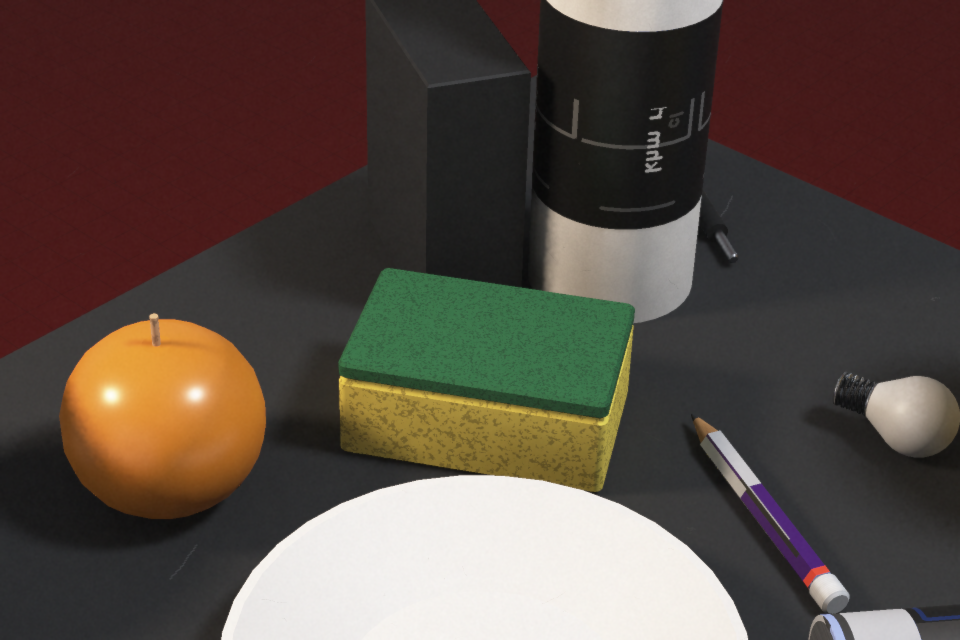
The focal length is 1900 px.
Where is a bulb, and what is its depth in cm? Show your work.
Location: (904, 411)
Endpoints: (893, 448), (897, 379)
Span in the image = √((897 − 893)² + (448 − 379)²) = 69 px
Real span ≈ 2.2 cm
Distance from the camera = focal length × real span / span in the image = 1900 × 2.2 / 69 = 60.6 cm
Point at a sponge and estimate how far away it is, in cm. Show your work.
Location: (486, 378)
Endpoints: (342, 353), (624, 400)
Span in the image = √((624 − 342)² + (400 − 353)²) = 286 px
Real span ≈ 9.1 cm
Distance from the camera = focal length × real span / span in the image = 1900 × 9.1 / 286 = 60.5 cm
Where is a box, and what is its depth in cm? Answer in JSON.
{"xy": [446, 139], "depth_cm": 62.5}
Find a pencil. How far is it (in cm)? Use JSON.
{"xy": [772, 520], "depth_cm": 57.5}
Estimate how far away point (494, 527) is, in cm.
56.1
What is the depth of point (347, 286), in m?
0.683
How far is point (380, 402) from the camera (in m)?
0.591
